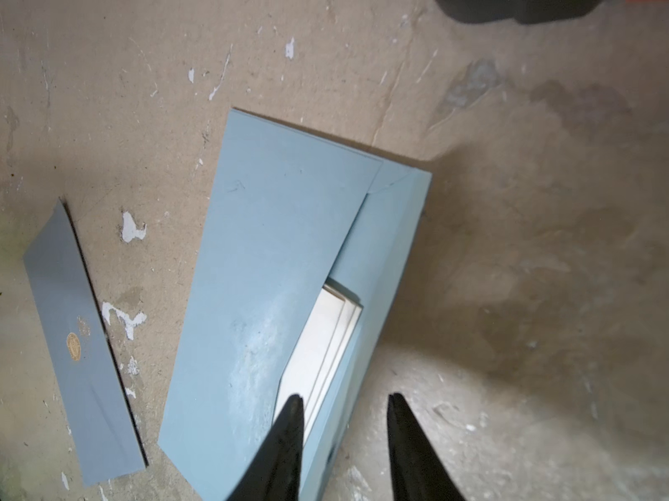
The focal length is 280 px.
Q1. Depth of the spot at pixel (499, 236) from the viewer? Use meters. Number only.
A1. 0.102

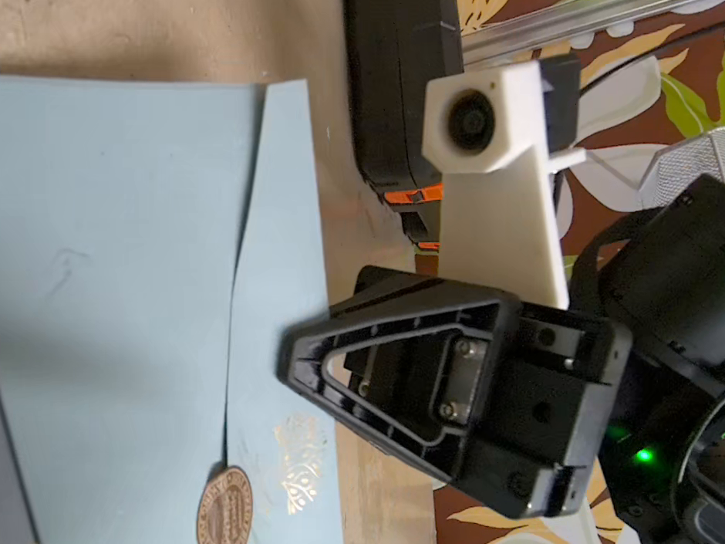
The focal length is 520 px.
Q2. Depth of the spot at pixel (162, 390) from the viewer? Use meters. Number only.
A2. 0.124

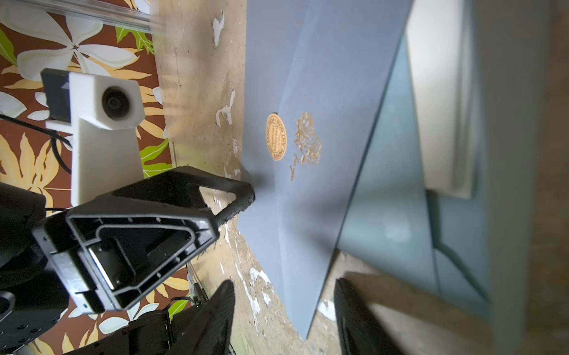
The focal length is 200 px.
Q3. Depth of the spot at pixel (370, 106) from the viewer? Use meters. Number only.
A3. 0.071

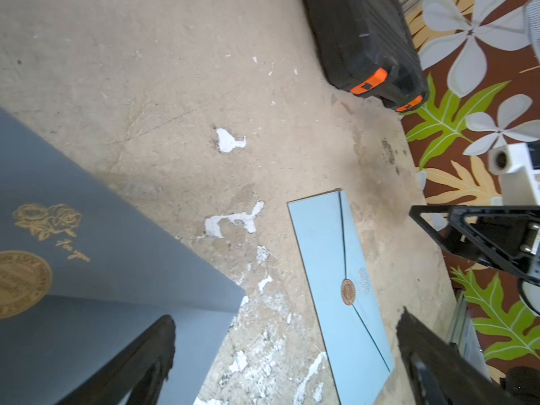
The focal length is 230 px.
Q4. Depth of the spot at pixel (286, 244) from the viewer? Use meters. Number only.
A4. 0.221

